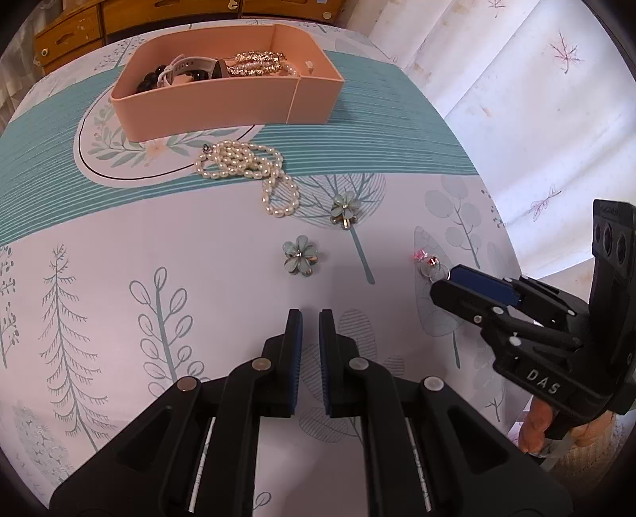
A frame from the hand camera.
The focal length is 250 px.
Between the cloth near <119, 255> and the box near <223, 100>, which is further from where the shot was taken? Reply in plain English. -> Farther: the box
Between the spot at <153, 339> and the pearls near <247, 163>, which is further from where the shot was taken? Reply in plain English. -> Farther: the pearls near <247, 163>
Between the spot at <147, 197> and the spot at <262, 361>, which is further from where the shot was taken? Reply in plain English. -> Farther: the spot at <147, 197>
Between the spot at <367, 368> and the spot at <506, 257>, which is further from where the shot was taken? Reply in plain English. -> Farther: the spot at <506, 257>
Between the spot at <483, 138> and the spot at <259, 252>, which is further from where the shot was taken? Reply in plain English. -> Farther: the spot at <483, 138>
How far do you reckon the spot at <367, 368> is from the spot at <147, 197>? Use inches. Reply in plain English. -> About 6.4in apart.
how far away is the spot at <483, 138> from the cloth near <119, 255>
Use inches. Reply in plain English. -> Roughly 19.1in in a straight line.
